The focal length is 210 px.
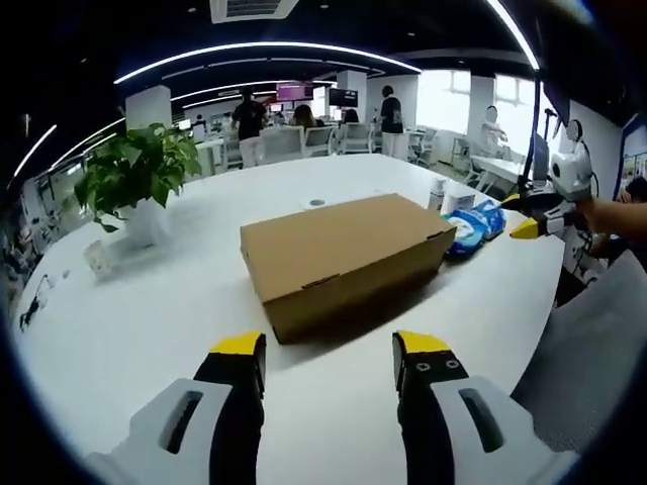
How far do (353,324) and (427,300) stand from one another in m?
0.122

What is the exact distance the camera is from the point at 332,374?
20.6 cm

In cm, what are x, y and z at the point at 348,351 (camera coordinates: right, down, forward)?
(2.0, 13.3, 23.1)

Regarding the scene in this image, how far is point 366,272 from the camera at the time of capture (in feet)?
0.765

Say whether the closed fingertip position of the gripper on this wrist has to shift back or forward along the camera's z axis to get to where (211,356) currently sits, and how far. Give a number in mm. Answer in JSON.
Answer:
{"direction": "back", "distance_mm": 48}

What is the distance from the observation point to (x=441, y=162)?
4.569m

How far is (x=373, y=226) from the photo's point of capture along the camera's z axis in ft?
0.960

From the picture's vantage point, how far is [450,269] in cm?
34.9

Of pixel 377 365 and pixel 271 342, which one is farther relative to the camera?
pixel 271 342

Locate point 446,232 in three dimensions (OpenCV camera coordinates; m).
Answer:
(0.170, -0.010, 0.284)

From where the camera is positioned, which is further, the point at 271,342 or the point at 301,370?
the point at 271,342

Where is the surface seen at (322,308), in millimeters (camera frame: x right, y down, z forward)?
(-9, 78, 234)

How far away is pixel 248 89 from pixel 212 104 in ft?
13.733

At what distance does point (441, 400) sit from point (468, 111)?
18.552 feet

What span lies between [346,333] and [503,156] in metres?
4.454

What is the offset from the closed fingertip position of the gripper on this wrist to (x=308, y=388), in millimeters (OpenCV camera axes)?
(-22, 110, 66)

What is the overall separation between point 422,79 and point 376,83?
1.756 meters

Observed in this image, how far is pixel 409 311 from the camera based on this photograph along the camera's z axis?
0.910 ft

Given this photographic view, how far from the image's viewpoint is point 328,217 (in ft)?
1.033

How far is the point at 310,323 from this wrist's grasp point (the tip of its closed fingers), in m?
0.130

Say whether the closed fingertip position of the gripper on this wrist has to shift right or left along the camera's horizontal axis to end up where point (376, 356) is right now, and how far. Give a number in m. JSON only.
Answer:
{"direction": "right", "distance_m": 0.056}

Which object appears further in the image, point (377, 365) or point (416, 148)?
point (416, 148)

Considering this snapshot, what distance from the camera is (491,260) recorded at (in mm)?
364

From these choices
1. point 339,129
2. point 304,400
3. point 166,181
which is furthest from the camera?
point 339,129

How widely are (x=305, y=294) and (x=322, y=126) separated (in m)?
2.676

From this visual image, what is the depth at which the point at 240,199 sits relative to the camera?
62.6cm

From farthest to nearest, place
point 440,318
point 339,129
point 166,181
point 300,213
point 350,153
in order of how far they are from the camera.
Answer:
point 350,153 > point 339,129 > point 166,181 > point 300,213 > point 440,318
